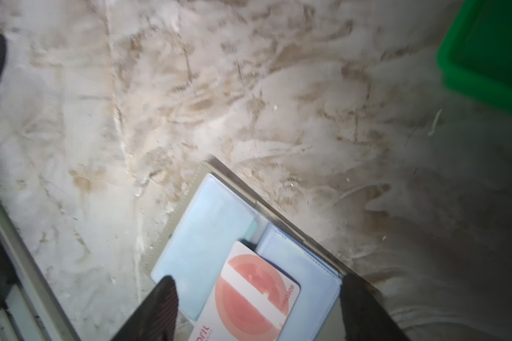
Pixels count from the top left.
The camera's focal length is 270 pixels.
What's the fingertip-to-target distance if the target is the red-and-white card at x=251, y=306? 10.9 centimeters
